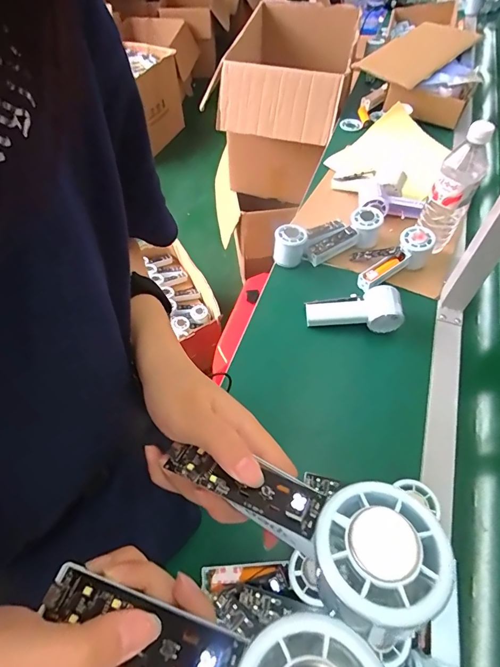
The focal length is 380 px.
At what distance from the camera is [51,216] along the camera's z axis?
0.199m

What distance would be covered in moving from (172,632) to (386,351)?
547mm

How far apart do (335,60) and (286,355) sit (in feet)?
3.314

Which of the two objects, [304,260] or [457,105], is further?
[457,105]

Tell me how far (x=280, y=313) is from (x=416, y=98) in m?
0.685

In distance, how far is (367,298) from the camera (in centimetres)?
61.5

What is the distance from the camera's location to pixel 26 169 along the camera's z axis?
18.4cm

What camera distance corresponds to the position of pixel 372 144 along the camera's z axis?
2.991 feet

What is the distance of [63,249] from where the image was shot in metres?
0.208

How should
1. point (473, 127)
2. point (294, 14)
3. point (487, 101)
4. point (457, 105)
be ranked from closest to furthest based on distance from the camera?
point (473, 127)
point (457, 105)
point (294, 14)
point (487, 101)

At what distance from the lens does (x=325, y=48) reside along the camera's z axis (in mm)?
1196

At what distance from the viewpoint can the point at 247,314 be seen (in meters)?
0.916

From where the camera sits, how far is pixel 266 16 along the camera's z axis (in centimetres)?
128.8

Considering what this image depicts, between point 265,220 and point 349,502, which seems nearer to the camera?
point 349,502

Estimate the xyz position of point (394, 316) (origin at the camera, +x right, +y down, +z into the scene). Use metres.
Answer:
(0.224, -0.027, 0.587)

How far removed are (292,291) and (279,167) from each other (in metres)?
0.661

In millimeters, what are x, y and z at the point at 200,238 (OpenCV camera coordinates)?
(-225, -434, 1736)

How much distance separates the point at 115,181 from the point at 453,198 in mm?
570

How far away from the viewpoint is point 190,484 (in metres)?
0.228

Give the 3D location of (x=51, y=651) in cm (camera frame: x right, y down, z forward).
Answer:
(-7.4, 11.8, 14.1)

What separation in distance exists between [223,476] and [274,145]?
115.1 cm

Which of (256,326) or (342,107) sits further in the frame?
(342,107)

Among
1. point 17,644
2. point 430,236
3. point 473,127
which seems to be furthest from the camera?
point 430,236
